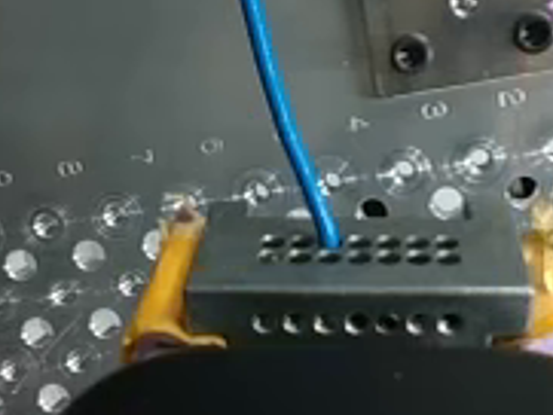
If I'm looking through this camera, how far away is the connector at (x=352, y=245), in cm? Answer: 11.9
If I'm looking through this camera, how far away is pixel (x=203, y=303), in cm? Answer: 11.4
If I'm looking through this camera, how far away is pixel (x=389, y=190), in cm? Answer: 24.1
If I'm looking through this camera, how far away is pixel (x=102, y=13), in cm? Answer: 24.5
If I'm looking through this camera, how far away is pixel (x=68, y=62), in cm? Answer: 25.0
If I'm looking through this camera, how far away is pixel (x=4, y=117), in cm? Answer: 25.6
